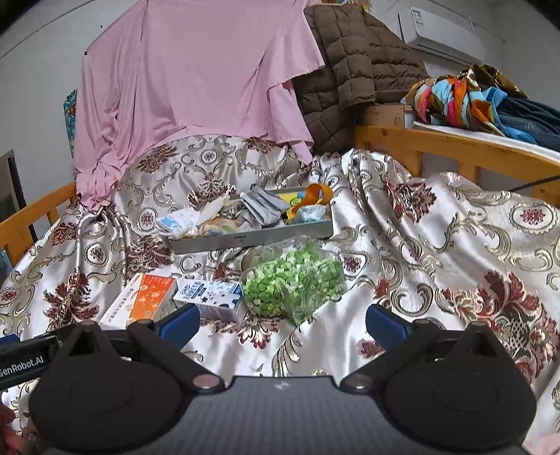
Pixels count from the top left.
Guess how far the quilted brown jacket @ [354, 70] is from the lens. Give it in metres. About 0.685 m
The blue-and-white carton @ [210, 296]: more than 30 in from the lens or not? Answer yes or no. No
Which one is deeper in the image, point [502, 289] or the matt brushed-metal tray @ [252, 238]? The matt brushed-metal tray @ [252, 238]
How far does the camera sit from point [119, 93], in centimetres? About 92.1 cm
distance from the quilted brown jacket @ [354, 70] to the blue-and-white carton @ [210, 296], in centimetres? About 78.9 cm
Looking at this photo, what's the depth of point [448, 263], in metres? About 0.333 m
